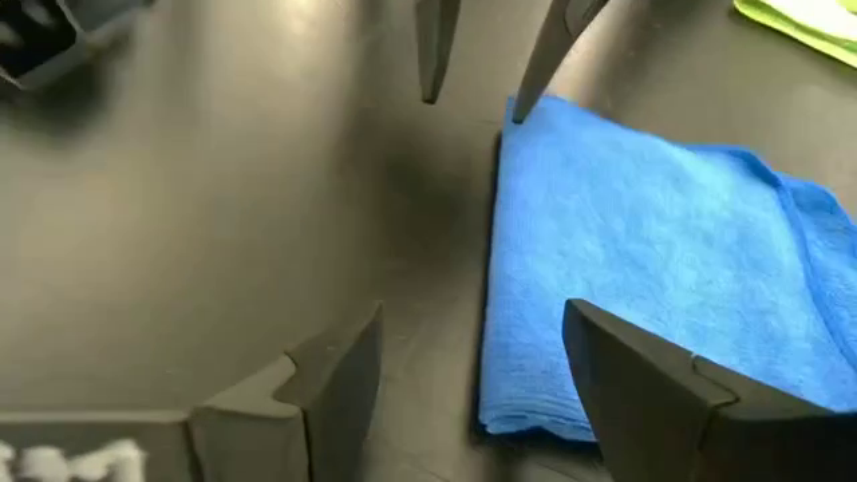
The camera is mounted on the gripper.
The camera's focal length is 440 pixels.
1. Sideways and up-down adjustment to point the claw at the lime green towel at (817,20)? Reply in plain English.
Correction is 10.6 inches to the right and 3.8 inches up.
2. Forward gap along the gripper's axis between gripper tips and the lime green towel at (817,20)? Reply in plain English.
About 10.0 inches along the axis.
